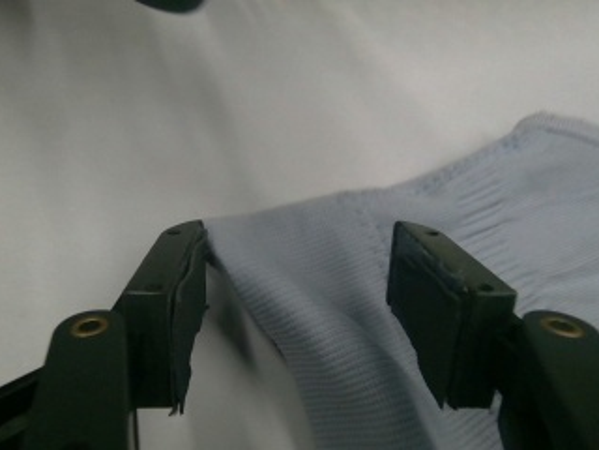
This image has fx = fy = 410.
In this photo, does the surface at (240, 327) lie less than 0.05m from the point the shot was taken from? no
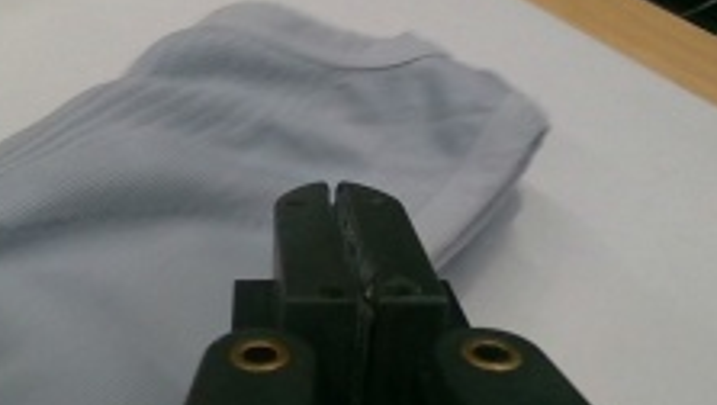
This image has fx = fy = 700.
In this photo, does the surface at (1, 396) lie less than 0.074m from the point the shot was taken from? no
